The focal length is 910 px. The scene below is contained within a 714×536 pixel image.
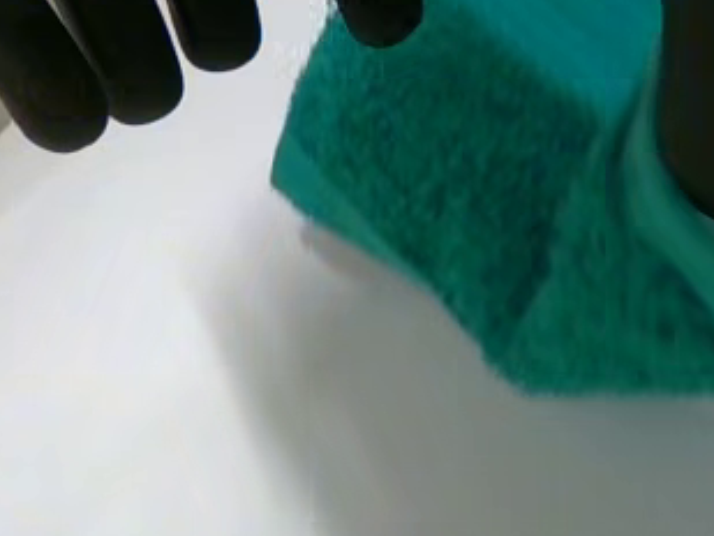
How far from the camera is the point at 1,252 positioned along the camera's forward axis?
16.67 inches

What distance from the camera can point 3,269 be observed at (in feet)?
1.322

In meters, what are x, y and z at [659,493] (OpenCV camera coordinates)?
(0.045, 0.033, 0.139)

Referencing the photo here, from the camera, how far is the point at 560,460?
0.504 ft

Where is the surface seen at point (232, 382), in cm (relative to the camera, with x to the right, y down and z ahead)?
(-3.2, 2.8, 23.0)

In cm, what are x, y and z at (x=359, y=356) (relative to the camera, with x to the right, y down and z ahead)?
(0.0, 1.9, 20.4)

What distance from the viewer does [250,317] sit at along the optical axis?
9.54 inches

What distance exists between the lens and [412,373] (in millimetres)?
190

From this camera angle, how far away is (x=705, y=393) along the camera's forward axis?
144 mm

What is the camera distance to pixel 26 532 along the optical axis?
24.9 cm

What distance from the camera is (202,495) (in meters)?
0.210

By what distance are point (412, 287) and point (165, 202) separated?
0.152m

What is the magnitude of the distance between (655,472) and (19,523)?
0.184 meters

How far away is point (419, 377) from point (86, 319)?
6.39 inches

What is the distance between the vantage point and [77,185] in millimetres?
411

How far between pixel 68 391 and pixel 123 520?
2.92 inches

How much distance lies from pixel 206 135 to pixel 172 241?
59 mm

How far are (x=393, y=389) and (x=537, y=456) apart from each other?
4.1 centimetres
